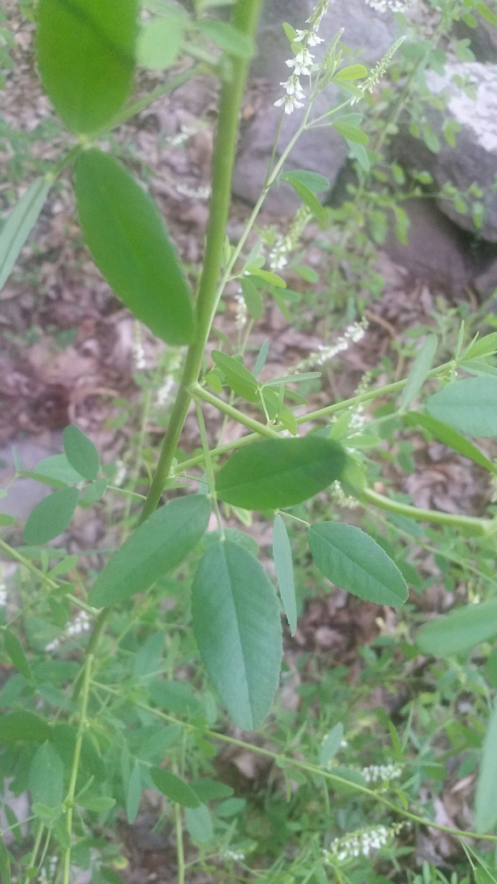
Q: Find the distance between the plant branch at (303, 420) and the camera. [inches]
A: about 8 in
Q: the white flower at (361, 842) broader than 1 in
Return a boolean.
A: false
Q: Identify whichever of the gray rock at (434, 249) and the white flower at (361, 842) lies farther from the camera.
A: the gray rock
